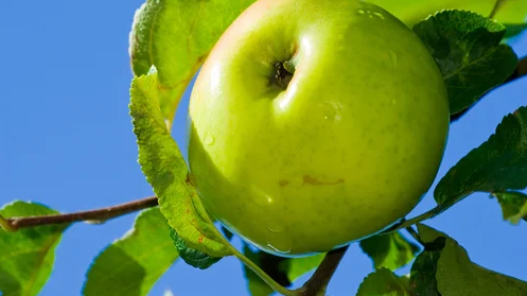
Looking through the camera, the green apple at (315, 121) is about 35.0 centimetres away.
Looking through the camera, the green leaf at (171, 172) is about 36.8 centimetres away.
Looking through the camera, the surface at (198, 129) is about 36.9 centimetres away.
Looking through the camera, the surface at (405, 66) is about 36.1 centimetres away.
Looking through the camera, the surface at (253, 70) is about 36.9 centimetres away.
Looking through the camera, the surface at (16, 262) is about 49.6 centimetres away.
